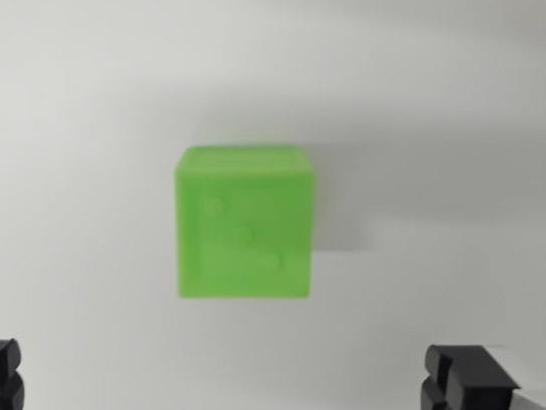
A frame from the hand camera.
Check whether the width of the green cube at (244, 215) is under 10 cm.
yes
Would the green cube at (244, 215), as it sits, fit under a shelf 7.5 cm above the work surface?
yes
